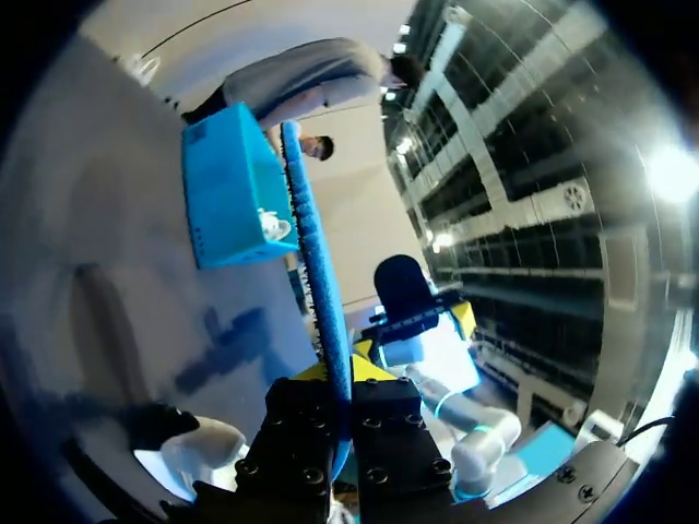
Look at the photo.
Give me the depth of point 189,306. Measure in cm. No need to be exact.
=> Approximately 29 centimeters
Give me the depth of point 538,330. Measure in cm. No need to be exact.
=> Approximately 372 centimeters
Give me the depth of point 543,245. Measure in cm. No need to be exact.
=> Approximately 330 centimeters
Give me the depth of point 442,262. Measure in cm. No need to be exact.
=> Approximately 657 centimeters
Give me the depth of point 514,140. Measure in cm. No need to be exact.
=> Approximately 303 centimeters
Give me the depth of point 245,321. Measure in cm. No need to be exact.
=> Approximately 48 centimeters
